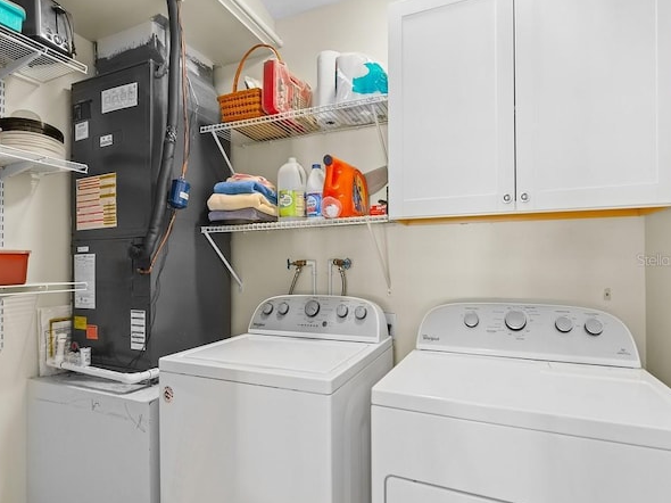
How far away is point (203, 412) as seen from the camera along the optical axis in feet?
4.33

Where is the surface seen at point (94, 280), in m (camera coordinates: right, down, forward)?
(-1.11, 0.13, 1.81)

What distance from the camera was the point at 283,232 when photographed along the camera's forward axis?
211 cm

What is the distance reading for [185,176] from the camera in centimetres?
186

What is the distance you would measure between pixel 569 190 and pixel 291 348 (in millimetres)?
1163

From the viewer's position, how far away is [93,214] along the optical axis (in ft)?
6.02

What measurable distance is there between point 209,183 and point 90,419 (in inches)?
46.0

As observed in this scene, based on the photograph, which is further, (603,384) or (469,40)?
(469,40)

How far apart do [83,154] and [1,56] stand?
0.45m

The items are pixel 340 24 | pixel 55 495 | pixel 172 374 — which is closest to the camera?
pixel 172 374

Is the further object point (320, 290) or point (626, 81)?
point (320, 290)

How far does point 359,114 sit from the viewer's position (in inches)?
71.0

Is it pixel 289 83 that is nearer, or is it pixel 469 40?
pixel 469 40

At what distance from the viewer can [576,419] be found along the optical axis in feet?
2.98

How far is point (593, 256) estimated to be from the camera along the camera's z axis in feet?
5.04

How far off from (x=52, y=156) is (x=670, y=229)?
2.30m

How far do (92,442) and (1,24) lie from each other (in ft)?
5.09

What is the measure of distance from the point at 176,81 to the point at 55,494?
1.83 metres

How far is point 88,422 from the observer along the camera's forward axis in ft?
5.06

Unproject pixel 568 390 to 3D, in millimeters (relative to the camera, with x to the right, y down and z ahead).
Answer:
(664, 398, 1098)

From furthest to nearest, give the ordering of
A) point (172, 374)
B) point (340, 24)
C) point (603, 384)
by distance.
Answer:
point (340, 24) → point (172, 374) → point (603, 384)

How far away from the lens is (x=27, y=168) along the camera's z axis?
163cm

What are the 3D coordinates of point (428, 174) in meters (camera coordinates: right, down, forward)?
(0.35, -0.29, 1.47)
